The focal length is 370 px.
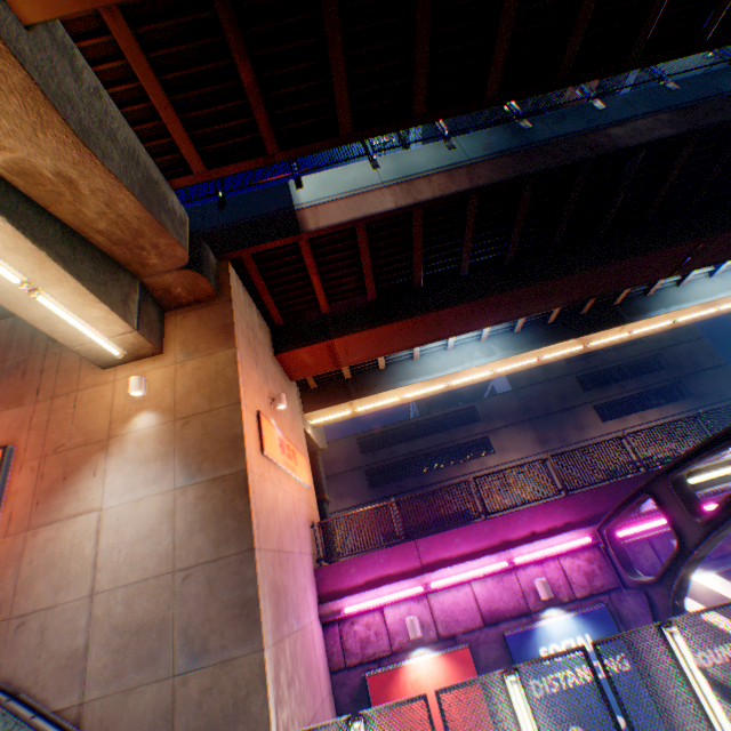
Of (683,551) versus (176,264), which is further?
(176,264)

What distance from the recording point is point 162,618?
6305mm

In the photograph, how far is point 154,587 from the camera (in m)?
6.55

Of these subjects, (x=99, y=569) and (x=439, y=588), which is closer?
(x=99, y=569)

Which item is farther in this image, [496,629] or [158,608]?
[496,629]

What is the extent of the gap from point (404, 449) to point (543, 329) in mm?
17609

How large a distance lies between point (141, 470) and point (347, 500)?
989 inches

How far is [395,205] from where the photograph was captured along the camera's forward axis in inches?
424

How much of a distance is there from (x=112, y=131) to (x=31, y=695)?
9.56 metres

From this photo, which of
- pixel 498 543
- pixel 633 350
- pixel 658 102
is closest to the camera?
pixel 498 543

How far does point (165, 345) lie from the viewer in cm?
911

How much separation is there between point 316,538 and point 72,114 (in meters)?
10.8

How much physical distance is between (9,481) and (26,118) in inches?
282

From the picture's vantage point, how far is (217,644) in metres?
6.04

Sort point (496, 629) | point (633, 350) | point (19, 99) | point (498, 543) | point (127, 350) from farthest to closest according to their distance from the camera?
point (633, 350)
point (498, 543)
point (496, 629)
point (127, 350)
point (19, 99)

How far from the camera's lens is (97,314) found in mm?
7445

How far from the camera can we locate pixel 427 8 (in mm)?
6816

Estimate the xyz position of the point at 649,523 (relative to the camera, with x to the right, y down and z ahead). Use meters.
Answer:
(6.93, 3.86, 8.92)

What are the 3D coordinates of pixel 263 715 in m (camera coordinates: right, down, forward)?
(-1.55, 5.32, 5.55)

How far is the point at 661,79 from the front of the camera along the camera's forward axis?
40.0 ft

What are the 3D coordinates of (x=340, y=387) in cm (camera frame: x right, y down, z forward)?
(-121, 110, 1800)

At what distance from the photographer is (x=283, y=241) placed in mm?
10633

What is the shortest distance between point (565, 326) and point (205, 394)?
1713 cm
